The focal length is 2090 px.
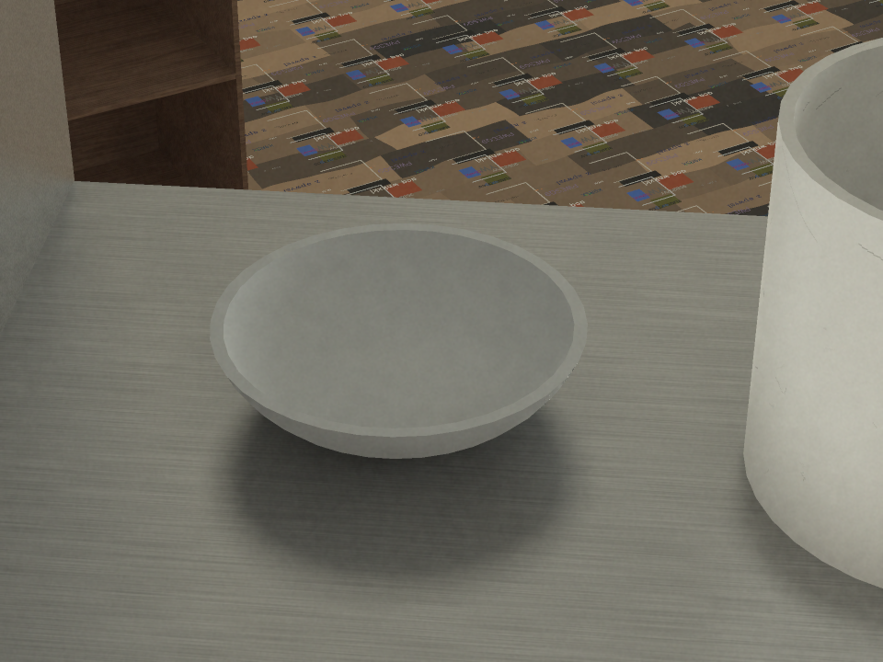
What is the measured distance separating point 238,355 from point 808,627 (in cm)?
14.0

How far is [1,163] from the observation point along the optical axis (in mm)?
495

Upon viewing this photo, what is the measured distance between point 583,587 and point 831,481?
0.06 meters

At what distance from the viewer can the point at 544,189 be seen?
272.9 cm

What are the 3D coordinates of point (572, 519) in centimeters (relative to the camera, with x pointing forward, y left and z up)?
(44.5, -2.8, -4.0)

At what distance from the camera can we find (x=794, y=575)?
0.43 m

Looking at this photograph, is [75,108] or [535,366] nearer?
[535,366]

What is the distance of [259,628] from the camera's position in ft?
1.37

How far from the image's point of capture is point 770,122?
9.444 feet

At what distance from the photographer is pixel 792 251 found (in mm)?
411

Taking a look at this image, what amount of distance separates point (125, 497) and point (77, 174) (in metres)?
1.94

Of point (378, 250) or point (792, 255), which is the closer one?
point (792, 255)

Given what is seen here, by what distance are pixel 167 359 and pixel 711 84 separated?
254.4 centimetres

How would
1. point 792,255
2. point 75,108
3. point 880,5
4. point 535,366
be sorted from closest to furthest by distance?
point 792,255 → point 535,366 → point 75,108 → point 880,5

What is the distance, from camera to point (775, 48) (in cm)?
306.4

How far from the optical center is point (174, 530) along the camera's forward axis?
1.451ft

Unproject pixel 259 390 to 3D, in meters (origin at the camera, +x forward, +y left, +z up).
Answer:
(0.464, 0.040, -0.013)

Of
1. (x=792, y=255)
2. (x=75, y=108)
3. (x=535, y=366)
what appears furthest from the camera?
(x=75, y=108)

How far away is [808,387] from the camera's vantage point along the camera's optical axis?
1.372 feet

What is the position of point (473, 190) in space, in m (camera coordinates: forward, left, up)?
(2.727, -0.041, 0.183)

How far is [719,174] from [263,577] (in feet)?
7.82

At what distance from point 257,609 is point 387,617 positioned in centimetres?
2.7

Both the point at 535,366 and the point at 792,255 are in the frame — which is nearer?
the point at 792,255
